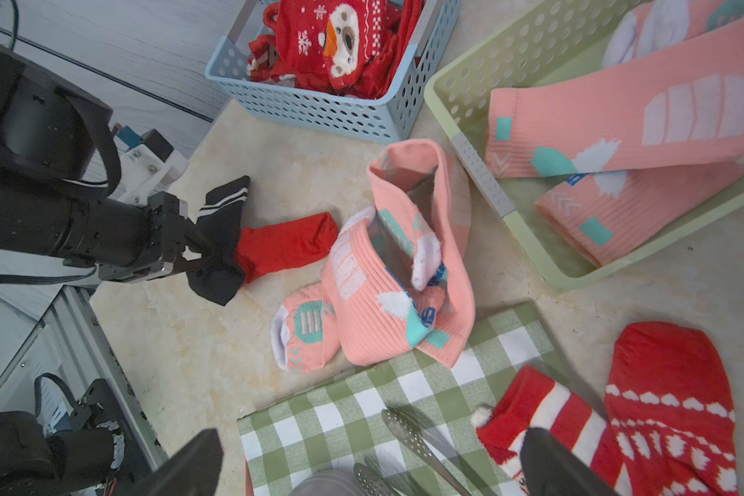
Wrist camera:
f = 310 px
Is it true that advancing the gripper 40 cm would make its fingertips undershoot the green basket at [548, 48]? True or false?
False.

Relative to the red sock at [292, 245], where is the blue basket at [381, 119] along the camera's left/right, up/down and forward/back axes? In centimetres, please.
Right 10.7 cm, then up 12.1 cm, then back 5.4 cm.

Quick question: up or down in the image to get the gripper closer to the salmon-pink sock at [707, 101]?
Up.

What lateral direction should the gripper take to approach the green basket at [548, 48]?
Right.

